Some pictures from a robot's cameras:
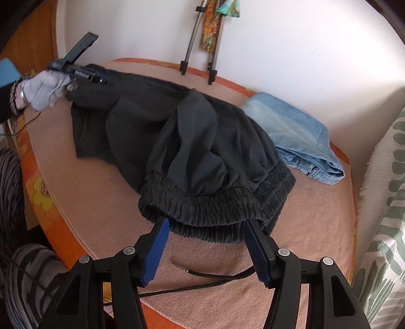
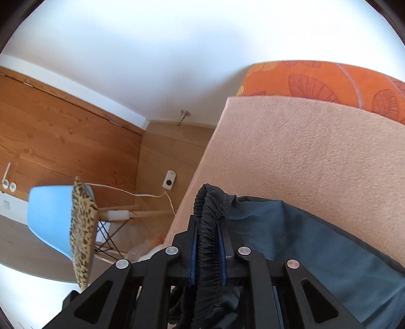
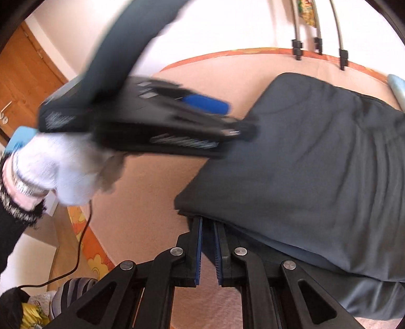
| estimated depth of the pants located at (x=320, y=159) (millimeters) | 140 |
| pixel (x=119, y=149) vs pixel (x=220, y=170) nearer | pixel (x=119, y=149) |
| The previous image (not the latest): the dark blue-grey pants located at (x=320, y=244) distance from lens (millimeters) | 101 |
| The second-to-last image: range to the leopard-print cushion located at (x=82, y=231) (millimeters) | 369 |
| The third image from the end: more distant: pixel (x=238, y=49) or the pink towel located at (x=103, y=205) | pixel (x=238, y=49) |
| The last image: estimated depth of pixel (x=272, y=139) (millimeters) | 169 |
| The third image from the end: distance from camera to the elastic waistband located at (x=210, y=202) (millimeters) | 176 |
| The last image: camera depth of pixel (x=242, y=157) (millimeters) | 162 |
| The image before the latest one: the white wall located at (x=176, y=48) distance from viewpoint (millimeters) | 291 |
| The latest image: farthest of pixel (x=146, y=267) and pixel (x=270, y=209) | pixel (x=270, y=209) |
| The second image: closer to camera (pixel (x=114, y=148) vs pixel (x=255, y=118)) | pixel (x=255, y=118) |
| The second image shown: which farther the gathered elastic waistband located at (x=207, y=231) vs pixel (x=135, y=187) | pixel (x=135, y=187) |
